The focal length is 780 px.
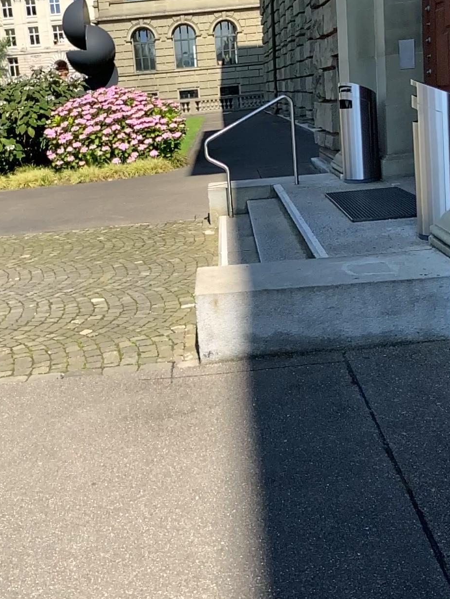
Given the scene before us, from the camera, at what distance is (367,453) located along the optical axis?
128 inches

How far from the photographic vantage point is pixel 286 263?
4.62 metres

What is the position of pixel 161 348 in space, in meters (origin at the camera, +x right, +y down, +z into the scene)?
(-0.40, 0.30, 4.94)

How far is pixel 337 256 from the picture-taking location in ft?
15.9

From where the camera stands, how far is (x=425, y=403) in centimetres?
364

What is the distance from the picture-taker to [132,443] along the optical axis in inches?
140

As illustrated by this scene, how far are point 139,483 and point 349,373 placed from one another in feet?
4.39

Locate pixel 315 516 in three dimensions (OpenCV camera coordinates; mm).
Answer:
(320, 764, 2863)

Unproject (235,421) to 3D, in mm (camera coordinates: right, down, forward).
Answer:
(46, 557, 3670)

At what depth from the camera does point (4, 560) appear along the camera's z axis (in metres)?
2.77

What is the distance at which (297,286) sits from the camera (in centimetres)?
436

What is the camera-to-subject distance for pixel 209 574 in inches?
103

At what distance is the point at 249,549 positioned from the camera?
2.72m
